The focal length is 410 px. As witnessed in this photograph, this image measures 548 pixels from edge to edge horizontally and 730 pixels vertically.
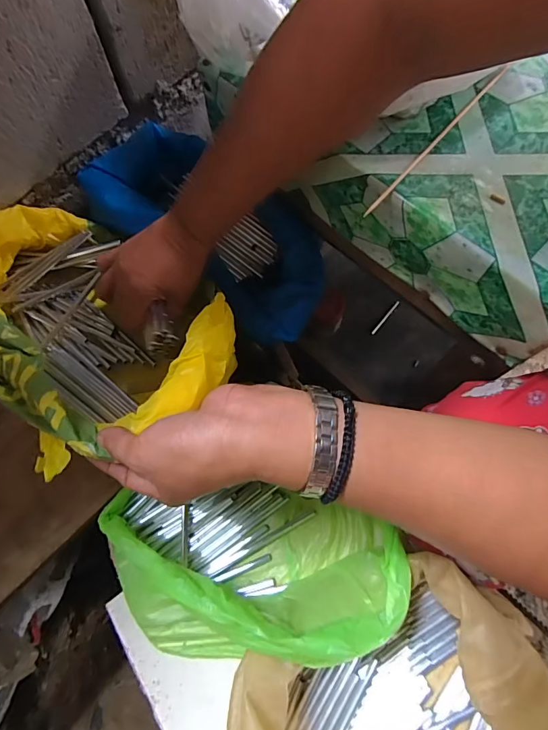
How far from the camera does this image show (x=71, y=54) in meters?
0.387

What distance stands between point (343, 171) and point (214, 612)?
359mm

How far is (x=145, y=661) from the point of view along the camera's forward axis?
0.363 meters

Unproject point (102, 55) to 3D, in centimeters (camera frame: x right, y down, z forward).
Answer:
(-17.6, -31.7, 40.9)

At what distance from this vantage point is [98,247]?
17.82 inches

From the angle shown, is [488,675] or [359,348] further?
[359,348]

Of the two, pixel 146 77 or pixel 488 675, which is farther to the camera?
pixel 146 77

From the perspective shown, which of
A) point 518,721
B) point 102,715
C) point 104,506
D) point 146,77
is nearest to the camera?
point 518,721

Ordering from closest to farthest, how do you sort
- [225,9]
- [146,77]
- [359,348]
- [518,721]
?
1. [518,721]
2. [225,9]
3. [146,77]
4. [359,348]

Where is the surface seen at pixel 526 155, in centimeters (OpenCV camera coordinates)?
(20.3, -17.1, 33.5)

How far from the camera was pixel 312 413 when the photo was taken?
0.784 feet

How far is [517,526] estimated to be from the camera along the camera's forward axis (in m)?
0.229

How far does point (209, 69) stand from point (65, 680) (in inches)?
33.97

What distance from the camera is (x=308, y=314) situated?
44.2 centimetres

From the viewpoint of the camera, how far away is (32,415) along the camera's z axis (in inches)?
12.44

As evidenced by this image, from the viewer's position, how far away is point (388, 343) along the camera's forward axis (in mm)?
853

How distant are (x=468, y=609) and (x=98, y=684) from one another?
24.19 inches

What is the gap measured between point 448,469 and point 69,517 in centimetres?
33.8

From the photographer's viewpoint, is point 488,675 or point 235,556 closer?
point 488,675

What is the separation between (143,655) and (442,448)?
0.326 m

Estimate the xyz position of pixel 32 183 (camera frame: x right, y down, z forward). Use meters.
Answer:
(-0.267, -0.202, 0.442)

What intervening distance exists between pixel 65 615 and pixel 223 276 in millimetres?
630

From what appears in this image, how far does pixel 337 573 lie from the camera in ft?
1.122
